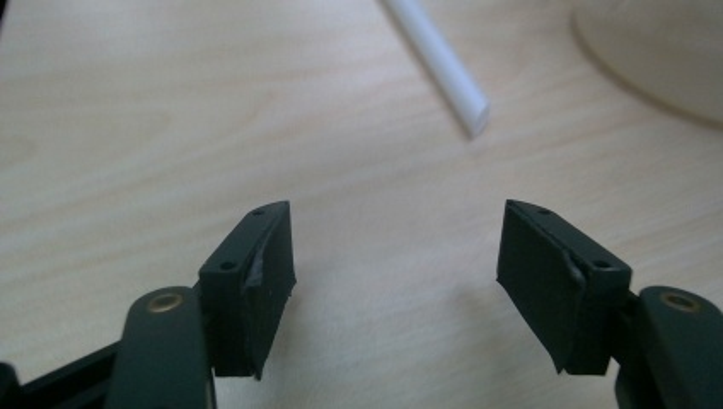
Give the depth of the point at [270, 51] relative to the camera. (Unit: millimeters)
The depth is 194 mm.
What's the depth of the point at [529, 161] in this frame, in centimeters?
Approximately 16.1 cm.
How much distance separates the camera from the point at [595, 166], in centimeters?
It's 16.1 cm away.
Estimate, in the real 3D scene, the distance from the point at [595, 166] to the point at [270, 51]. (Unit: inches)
It's about 6.6 in.
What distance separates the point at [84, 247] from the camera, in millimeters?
It's about 132 mm away.
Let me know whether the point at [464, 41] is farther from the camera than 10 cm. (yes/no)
Yes
